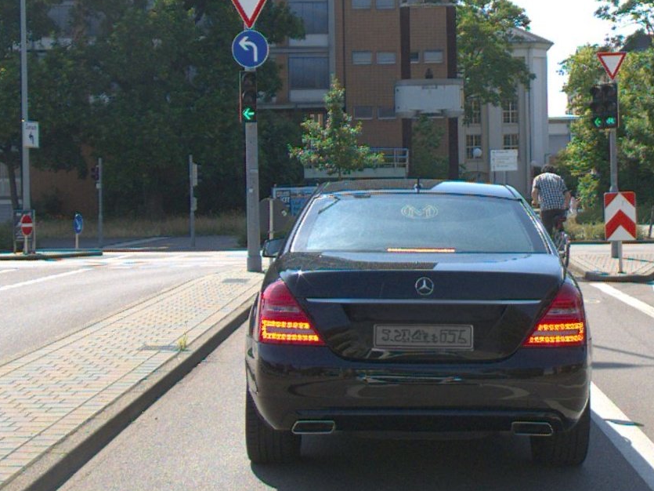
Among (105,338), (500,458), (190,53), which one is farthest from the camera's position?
(190,53)

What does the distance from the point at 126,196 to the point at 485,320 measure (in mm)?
66200

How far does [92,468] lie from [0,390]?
7.20ft

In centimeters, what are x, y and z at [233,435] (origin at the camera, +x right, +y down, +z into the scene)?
(-56, 109, 776)

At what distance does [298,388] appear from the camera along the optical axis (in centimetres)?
601

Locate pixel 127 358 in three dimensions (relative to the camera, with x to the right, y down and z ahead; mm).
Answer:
(-1602, 860, 10388)

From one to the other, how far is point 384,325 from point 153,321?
7.52 m

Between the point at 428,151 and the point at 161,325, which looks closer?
the point at 161,325

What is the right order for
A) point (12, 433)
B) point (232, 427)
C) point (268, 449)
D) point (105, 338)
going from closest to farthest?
point (268, 449), point (12, 433), point (232, 427), point (105, 338)

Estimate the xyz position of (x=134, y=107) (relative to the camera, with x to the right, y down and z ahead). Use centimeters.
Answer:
(-894, -613, 5934)

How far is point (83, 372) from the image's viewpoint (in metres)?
9.65

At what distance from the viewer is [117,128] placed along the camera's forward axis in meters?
57.9

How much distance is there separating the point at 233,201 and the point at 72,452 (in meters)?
59.9

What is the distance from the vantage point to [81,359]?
33.9 ft

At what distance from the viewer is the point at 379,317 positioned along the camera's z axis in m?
5.97

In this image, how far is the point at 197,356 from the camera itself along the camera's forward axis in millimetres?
10804

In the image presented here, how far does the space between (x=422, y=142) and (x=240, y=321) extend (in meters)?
60.3

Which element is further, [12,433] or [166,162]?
[166,162]

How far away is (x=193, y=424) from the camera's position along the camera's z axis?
8.06 meters

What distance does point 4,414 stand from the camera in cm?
792

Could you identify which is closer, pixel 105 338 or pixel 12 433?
pixel 12 433

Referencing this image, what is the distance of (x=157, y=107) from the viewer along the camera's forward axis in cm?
5986

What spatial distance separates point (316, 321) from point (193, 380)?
4.04 meters
